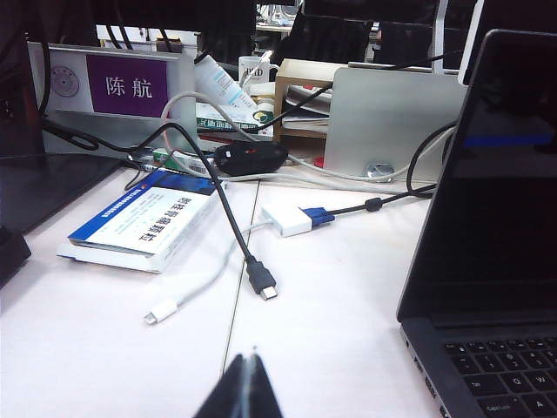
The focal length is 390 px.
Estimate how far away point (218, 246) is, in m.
0.407
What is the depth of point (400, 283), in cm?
37.9
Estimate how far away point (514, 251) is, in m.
0.292
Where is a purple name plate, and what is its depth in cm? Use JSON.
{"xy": [135, 86], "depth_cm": 55.1}
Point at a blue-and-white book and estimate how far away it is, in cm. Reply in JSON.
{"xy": [144, 218], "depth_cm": 40.0}
